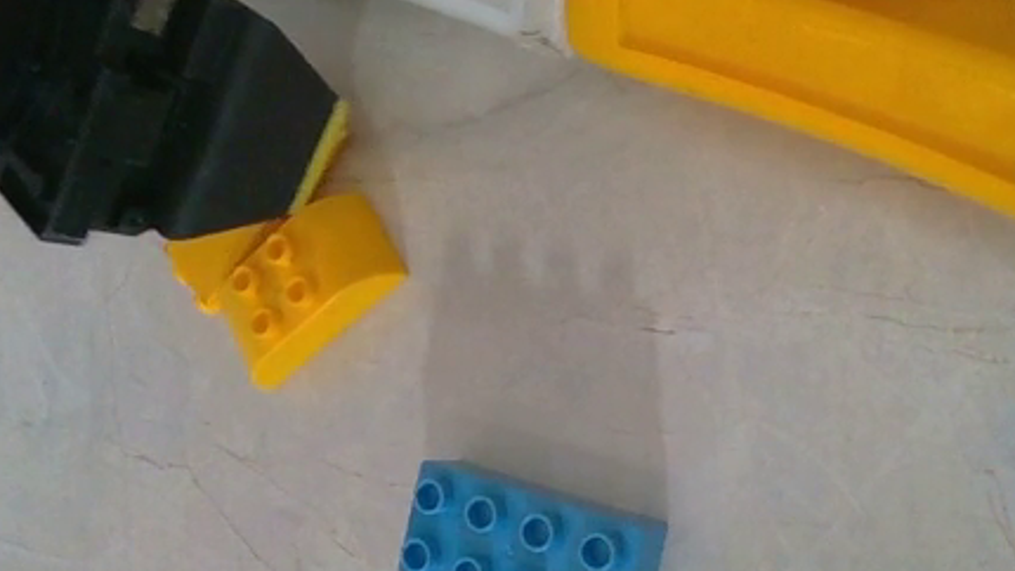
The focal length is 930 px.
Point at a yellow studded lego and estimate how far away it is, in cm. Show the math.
Position in the image: (286, 284)
Endpoints: (239, 342), (380, 221)
Size in pixels = sqrt((380 - 239)^2 + (342 - 221)^2) = 186 px
Real size: about 5.8 cm
Distance from the camera = focal length * real size / size in pixels = 930 * 5.8 / 186 = 29.0 cm
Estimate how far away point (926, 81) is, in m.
0.171
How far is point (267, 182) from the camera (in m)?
0.245
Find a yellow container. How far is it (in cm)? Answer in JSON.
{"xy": [834, 60], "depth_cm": 18.0}
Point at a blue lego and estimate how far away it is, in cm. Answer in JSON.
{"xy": [532, 553], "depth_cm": 22.9}
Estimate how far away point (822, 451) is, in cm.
21.4
